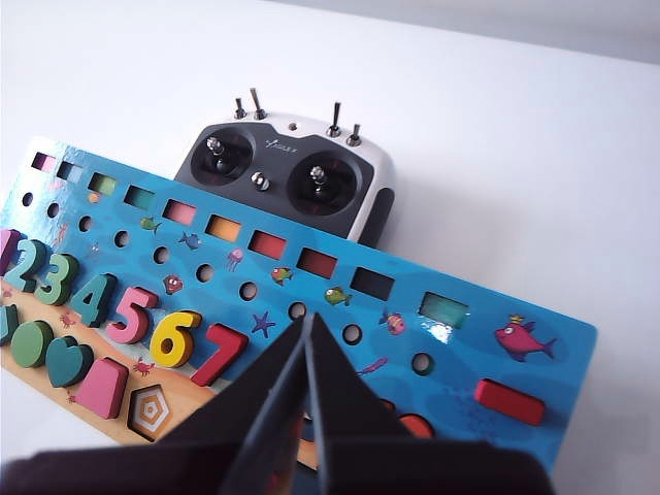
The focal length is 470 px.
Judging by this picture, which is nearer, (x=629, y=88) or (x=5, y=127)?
(x=629, y=88)

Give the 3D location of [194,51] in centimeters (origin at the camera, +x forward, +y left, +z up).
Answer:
(49.5, 14.9, 20.5)

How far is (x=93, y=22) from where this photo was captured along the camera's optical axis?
54.5 centimetres

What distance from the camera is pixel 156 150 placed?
1.452ft

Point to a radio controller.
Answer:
(284,180)

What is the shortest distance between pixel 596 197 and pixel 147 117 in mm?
408

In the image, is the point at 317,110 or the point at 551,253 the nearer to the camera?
the point at 551,253

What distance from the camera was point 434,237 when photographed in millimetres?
363

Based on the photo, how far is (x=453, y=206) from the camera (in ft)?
1.226

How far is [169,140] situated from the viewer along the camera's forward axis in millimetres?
445

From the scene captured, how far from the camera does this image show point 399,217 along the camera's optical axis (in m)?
0.376

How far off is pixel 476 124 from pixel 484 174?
0.054 m

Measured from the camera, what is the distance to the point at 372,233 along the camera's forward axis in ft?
0.989

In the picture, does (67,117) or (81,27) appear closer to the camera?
(67,117)

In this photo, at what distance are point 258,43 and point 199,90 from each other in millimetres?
78

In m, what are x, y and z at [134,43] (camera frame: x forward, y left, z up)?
(0.516, 0.220, 0.221)

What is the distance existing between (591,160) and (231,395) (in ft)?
1.244

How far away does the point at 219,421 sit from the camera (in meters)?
0.070
